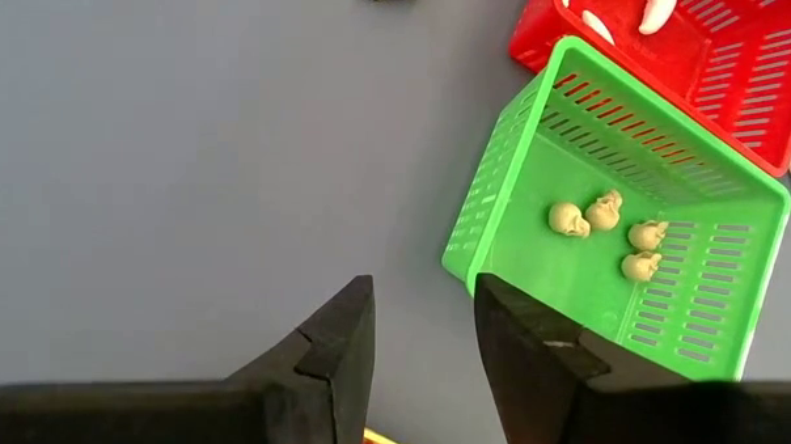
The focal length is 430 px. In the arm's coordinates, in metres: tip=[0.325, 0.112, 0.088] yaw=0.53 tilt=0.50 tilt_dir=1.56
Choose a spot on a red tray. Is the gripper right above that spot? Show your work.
Red tray: at (718, 62)
Where the gripper would land: (350, 284)
Error right in the picture ~ 0.224 m
Error up in the picture ~ 0.133 m
Picture right, in the arm's axes = (cos(yaw), sin(yaw)) = (cos(0.53), sin(0.53)) = (0.863, 0.506)
Picture up, in the arm's axes = (-sin(yaw), cos(yaw)) = (-0.506, 0.863)
Move = error right * picture right + error up * picture up = 0.224 * (0.863, 0.506) + 0.133 * (-0.506, 0.863) = (0.126, 0.228) m
Target = tip + move = (0.325, 0.112) + (0.126, 0.228) = (0.451, 0.340) m
Length of the move = sqrt(0.126**2 + 0.228**2) = 0.260 m
Lined up (within 0.02 m)? 0.260 >= 0.02, so no
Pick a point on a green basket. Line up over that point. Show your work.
Green basket: at (589, 138)
Where the gripper would land: (350, 284)
Error right in the picture ~ 0.120 m
Error up in the picture ~ 0.074 m
Picture right, in the arm's axes = (cos(yaw), sin(yaw)) = (cos(0.53), sin(0.53)) = (0.863, 0.506)
Picture up, in the arm's axes = (-sin(yaw), cos(yaw)) = (-0.506, 0.863)
Move = error right * picture right + error up * picture up = 0.120 * (0.863, 0.506) + 0.074 * (-0.506, 0.863) = (0.066, 0.125) m
Target = tip + move = (0.325, 0.112) + (0.066, 0.125) = (0.391, 0.237) m
Length of the move = sqrt(0.066**2 + 0.125**2) = 0.141 m
Lined up before moving (within 0.02 m)? 0.141 >= 0.02, so no
